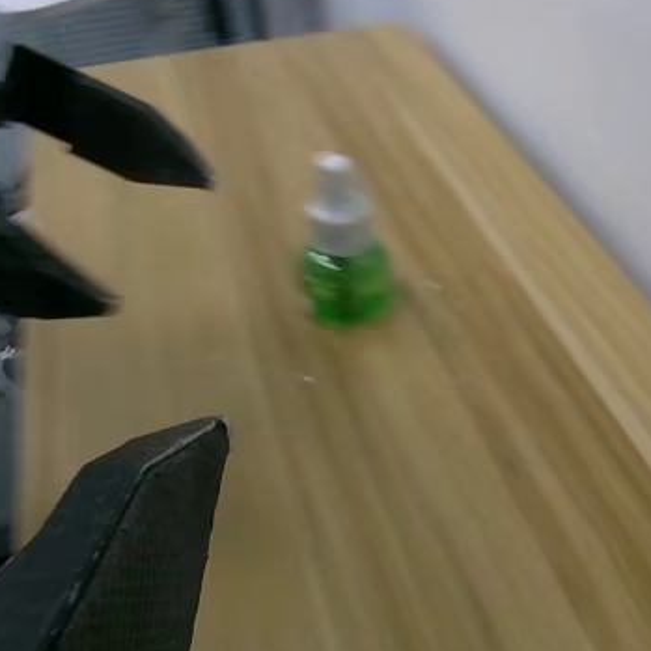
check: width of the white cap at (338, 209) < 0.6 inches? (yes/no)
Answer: No.
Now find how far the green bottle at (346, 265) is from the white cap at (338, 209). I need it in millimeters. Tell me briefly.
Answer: Between the white cap at (338, 209) and the green bottle at (346, 265), the distance is 31 millimeters.
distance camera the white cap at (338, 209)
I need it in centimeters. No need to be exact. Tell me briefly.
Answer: The camera sees the white cap at (338, 209) at a depth of 32 centimeters.
